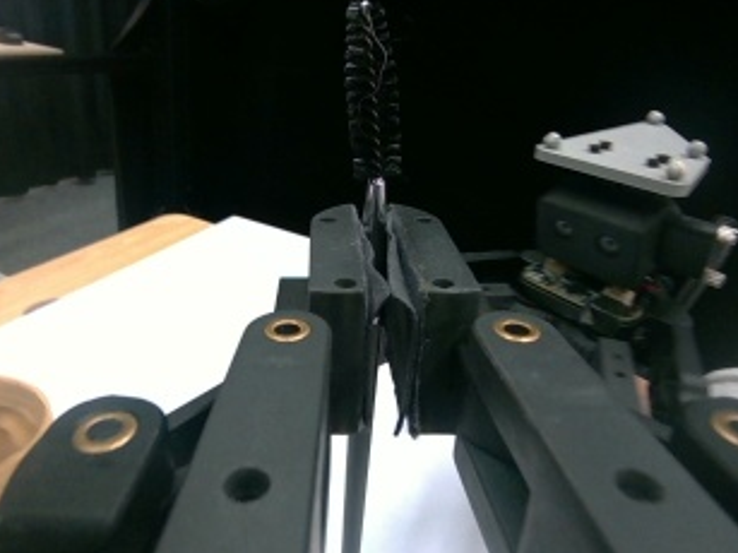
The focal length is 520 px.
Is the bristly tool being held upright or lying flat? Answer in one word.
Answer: Upright
Which has more distance from the camera: the brush @ (371, 92) or point (215, 364)? Tell me briefly.
Answer: My answer is point (215, 364).
Estimate the camera's range to point (198, 506). Tell me briefly.
Answer: Approximately 2 in.
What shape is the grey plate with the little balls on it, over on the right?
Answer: It is roughly triangular, with cut-off corners.
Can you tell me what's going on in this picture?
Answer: A dark robotic gripper is holding a thin brush with black bristles above a table with a white surface, while another piece of dark equipment topped with a grey plate sits to the right.
depth of point (645, 455)
Tell me briefly.
Answer: Somewhere near 2 in.
